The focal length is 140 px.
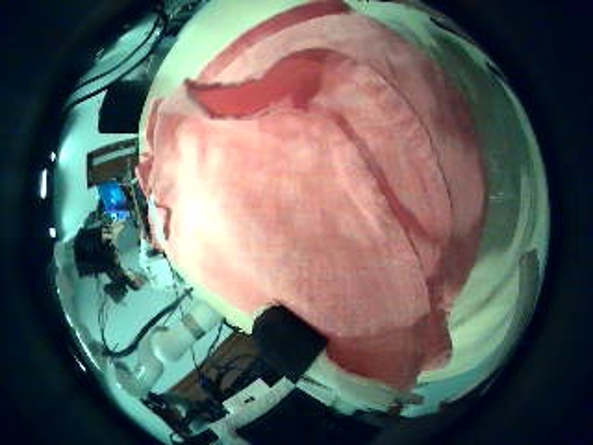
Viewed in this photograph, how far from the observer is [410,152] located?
0.05m

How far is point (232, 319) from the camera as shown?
0.973 ft

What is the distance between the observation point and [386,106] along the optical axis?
0.152 feet

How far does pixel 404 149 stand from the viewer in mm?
50

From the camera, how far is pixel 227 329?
1325 millimetres

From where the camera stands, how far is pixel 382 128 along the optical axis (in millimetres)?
52

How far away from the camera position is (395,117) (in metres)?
0.05
